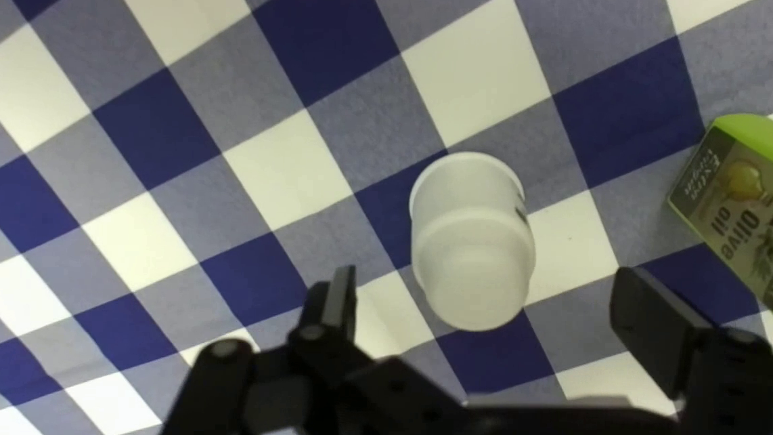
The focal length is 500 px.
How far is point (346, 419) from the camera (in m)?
0.097
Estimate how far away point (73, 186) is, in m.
0.235
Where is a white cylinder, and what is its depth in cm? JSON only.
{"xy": [472, 257], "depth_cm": 14.6}
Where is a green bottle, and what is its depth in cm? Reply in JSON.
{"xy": [765, 218], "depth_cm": 13.5}
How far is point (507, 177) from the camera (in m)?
0.191
